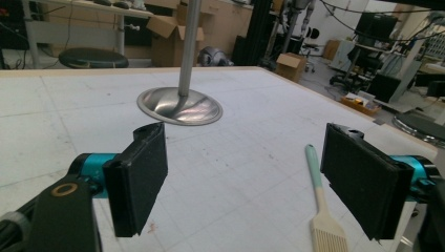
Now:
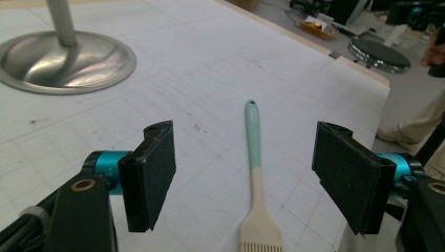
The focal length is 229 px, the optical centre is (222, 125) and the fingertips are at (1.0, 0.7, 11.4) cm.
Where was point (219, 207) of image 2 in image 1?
[294, 207]
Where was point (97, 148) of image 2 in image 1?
[206, 158]
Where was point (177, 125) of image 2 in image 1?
[256, 153]
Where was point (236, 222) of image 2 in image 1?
[307, 218]
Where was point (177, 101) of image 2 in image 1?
[255, 138]
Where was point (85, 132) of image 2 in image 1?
[198, 148]
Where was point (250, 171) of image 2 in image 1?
[314, 189]
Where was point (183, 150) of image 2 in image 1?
[262, 169]
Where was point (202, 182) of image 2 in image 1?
[279, 190]
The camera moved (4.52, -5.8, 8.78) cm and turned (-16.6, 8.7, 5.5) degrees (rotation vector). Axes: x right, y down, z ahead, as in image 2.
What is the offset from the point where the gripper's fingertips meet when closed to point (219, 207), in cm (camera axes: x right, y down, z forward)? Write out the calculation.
In image 1: (294, 207)
Lens distortion: small
Without the rotation = (294, 207) rotated by (16.6, -8.7, -5.5) degrees = (258, 131)
Parallax in y = 131 - 207 = -76 px
Pixels from centre = 131 - 125 = 6 px
Depth = (focal length · move down - pixels from centre · move ahead) / parallax = (229 · (-5.8) - 6 · 8.78) / (-76) = (-1328.2 - 52.68) / (-76) = -1380.88 / (-76) = 18.2 cm
Right of the camera = (x - centre x) · depth / focal length = (219 - 222) · 18.2 / 229 = -0.2 cm
Down from the camera = (y - centre y) · depth / focal length = (207 - 125) · 18.2 / 229 = 6.5 cm
Offset = (right, down, depth) - fingertips = (-0.2, 6.5, 18.2) - (1.0, 0.7, 11.4) = (-1.2, 5.8, 6.8) cm
Would the fingertips close on that exact spot? no
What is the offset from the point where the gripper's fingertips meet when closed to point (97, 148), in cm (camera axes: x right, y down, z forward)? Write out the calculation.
In image 1: (206, 158)
Lens distortion: small
Without the rotation = (206, 158) rotated by (16.6, -8.7, -5.5) degrees = (170, 94)
Parallax in x = 170 - 97 = 73 px
Pixels from centre = 170 - 222 = -52 px
Depth = (focal length · move right - pixels from centre · move ahead) / parallax = (229 · 4.52 - (-52) · 8.78) / 73 = (1035.08 - (-456.56)) / 73 = 1491.64 / 73 = 20.4 cm
Right of the camera ≈ -11.3 cm
Down from the camera ≈ 2.0 cm
Offset = (right, down, depth) - fingertips = (-11.3, 2.0, 20.4) - (1.0, 0.7, 11.4) = (-12.3, 1.3, 9.0) cm
Would the fingertips close on that exact spot? no
